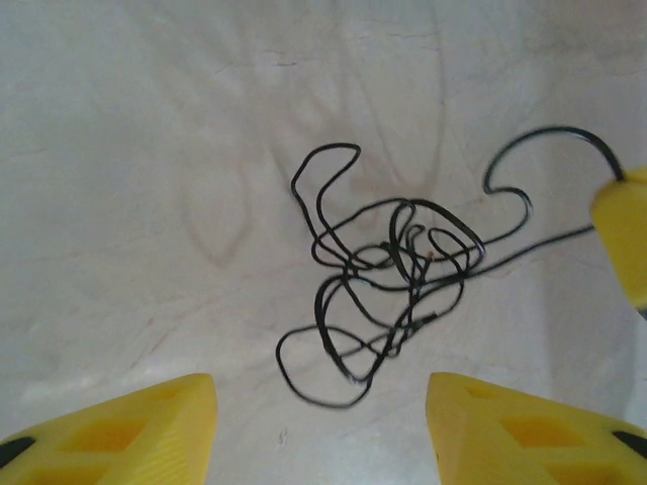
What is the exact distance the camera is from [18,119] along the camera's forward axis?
0.118m

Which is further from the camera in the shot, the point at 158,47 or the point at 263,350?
the point at 263,350

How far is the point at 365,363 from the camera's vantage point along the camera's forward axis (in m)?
0.200

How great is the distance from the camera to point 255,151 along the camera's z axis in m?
0.152

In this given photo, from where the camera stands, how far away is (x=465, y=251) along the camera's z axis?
0.215 metres

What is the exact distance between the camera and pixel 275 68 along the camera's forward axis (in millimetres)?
149

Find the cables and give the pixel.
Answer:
[399, 265]

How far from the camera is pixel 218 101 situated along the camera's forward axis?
14.2 centimetres

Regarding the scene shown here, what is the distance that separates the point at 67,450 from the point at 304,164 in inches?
4.92

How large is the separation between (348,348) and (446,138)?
0.369 ft

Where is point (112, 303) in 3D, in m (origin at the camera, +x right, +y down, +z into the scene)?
(-0.073, 0.021, 0.141)

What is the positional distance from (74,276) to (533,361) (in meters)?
0.274

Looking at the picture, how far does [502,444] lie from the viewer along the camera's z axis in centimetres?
6.1

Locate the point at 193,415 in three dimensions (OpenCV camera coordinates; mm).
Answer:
(-25, 34, 79)

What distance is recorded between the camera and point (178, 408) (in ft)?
0.240

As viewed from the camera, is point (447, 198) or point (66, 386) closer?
point (66, 386)

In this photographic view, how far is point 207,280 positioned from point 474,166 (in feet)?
0.475

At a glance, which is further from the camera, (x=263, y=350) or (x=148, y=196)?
(x=263, y=350)
